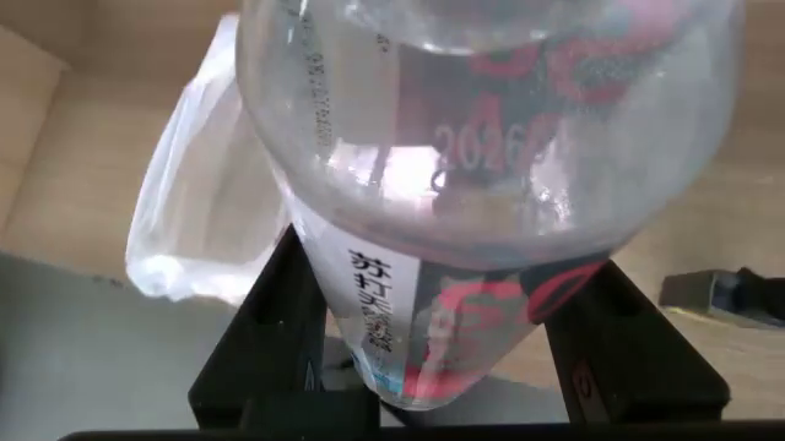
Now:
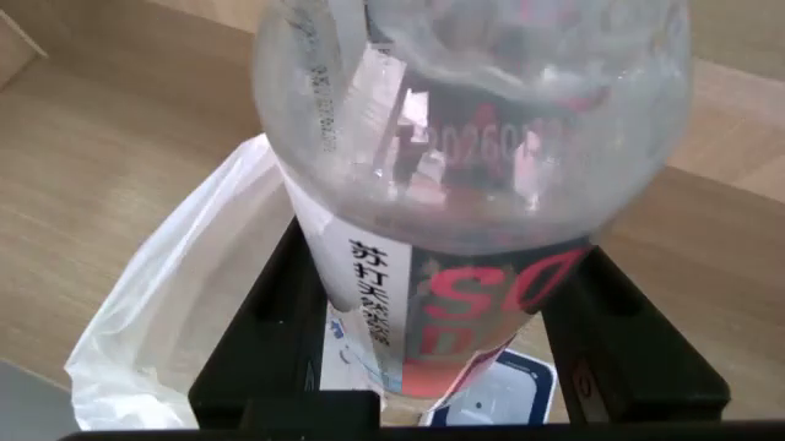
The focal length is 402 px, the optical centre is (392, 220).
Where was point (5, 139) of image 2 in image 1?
[66, 139]
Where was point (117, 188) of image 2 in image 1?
[142, 154]
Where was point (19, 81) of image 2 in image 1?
[61, 96]
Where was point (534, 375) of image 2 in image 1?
hidden
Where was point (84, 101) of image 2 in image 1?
[104, 97]
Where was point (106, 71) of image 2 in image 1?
[112, 70]
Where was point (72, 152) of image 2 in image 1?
[108, 137]
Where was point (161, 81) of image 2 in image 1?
[150, 65]
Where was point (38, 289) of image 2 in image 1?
[114, 233]
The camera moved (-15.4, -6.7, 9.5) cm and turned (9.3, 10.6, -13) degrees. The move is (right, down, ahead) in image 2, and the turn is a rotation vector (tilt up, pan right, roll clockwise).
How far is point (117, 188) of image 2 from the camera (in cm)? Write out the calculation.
Same point in image 1: (142, 154)
Lens distortion: small
Corrected for the turn = (142, 154) rotated by (-9.3, -10.6, 13) degrees = (51, 145)
Disparity in x = 51 - 117 = -66 px
Pixels from centre = 51 - 392 = -341 px
Depth = (focal length * move right - pixels from centre * move ahead) / disparity = (402 * (-15.4) - (-341) * 9.5) / (-66) = (-6190.8 - (-3239.5)) / (-66) = -2951.3 / (-66) = 44.7 cm
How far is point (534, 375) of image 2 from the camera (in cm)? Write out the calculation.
Same point in image 1: hidden, so can't triangulate
Depth ~ 37.9 cm
